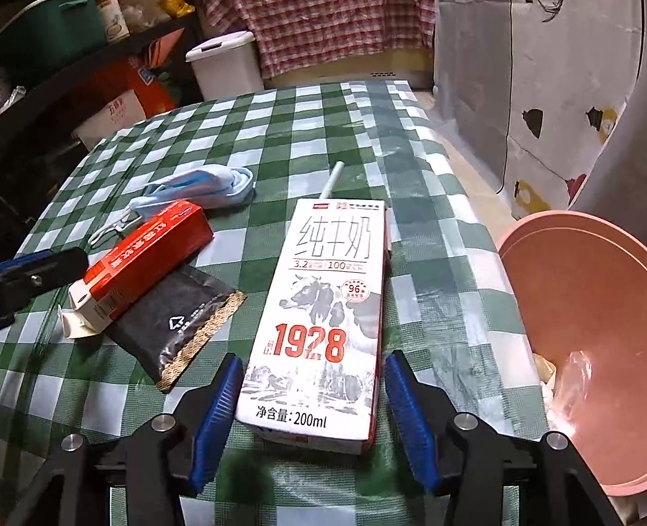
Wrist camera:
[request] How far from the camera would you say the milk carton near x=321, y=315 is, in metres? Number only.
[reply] 0.121
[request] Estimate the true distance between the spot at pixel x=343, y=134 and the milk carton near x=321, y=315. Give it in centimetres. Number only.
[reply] 22.7
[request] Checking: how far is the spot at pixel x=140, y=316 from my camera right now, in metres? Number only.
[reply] 0.180
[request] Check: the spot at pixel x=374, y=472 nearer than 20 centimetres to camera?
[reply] yes
